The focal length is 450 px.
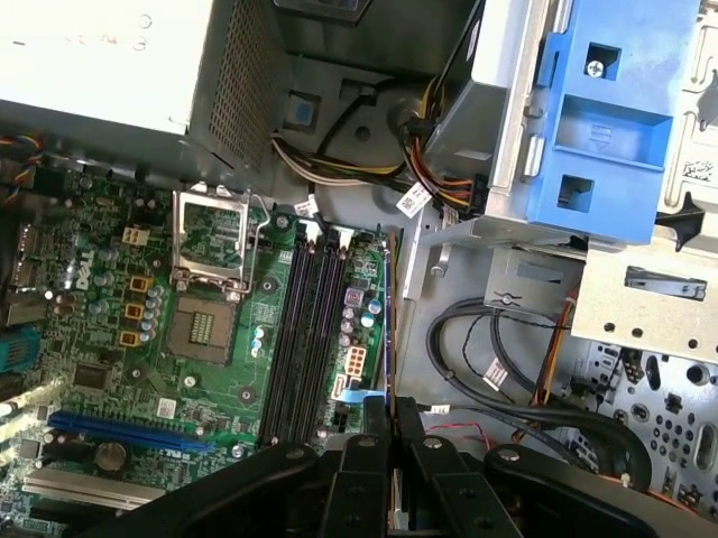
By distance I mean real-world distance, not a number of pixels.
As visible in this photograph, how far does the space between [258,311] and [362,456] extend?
0.666 feet

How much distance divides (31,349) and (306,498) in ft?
0.908

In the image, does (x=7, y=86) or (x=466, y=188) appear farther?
(x=466, y=188)

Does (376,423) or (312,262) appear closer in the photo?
(376,423)

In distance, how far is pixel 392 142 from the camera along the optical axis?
1.002ft

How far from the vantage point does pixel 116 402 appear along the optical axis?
0.298 meters

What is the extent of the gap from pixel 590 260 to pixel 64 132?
8.74 inches

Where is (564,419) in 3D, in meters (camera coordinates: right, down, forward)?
(0.123, 0.088, 0.264)

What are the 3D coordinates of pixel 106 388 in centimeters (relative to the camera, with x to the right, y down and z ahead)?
(-17.1, 7.7, 29.7)

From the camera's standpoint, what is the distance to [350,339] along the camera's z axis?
0.290 meters

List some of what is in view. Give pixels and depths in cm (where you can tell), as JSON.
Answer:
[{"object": "open processor socket", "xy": [208, 325], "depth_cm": 29.6}, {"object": "ram", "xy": [389, 325]}]

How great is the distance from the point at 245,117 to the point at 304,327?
13.7 cm

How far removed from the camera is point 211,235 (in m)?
0.295

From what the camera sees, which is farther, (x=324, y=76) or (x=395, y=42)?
(x=324, y=76)

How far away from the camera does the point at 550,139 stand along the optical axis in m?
0.141

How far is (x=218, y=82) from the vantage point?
0.562ft

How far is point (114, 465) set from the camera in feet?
0.965

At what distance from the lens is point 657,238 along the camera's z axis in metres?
0.153
